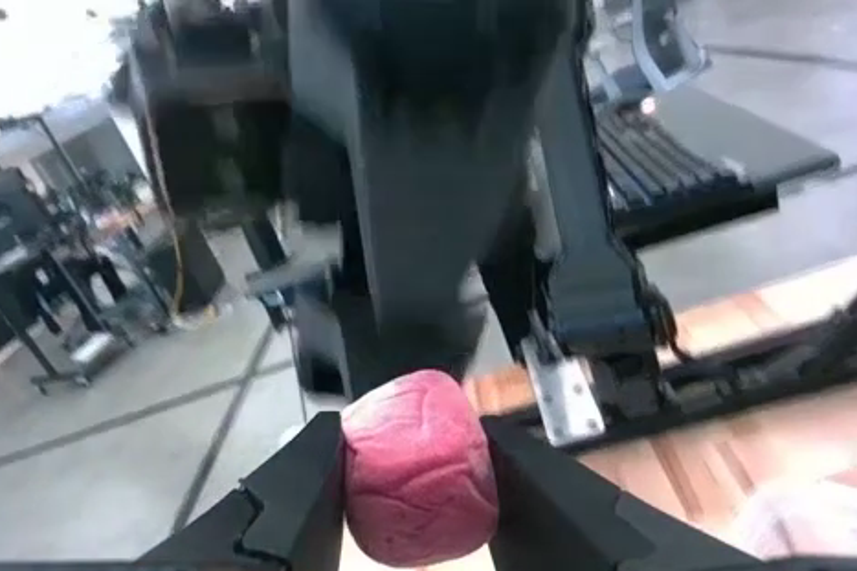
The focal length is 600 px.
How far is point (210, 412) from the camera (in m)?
2.788
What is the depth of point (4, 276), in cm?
389.5
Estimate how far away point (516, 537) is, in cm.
8.4
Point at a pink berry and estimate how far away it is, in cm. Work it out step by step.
Location: (419, 467)
Opposite edges: (400, 379), (432, 563)
Size in the image = √((432 − 400)² + (563 − 379)²) = 187 px
Real size ≈ 3.1 cm
Depth = focal length × real size ÷ size in the image = 600 × 3.1 ÷ 187 = 9.9 cm
